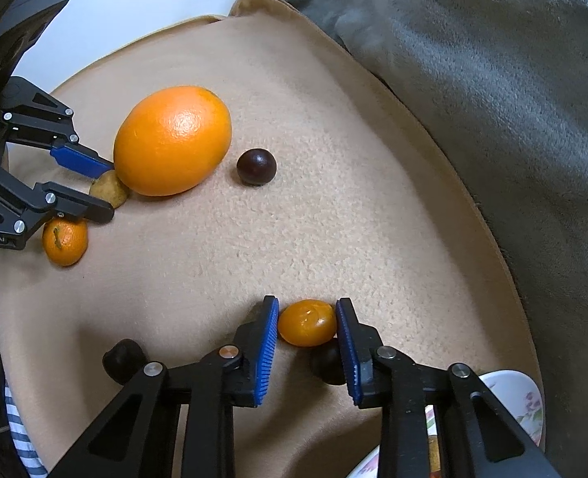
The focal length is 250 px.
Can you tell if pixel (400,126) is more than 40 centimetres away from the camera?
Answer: No.
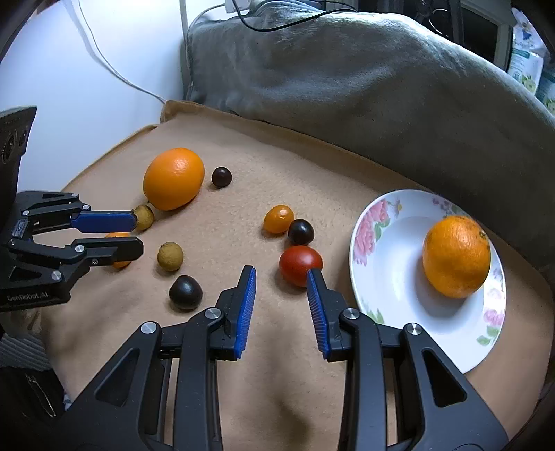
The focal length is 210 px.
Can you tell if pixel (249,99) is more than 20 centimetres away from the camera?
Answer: Yes.
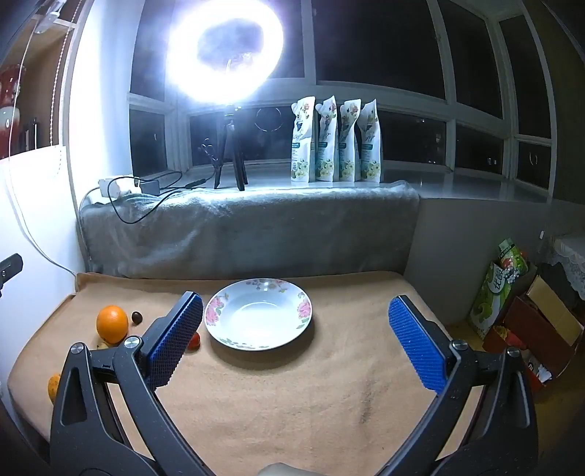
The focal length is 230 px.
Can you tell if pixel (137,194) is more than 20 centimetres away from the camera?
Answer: Yes.
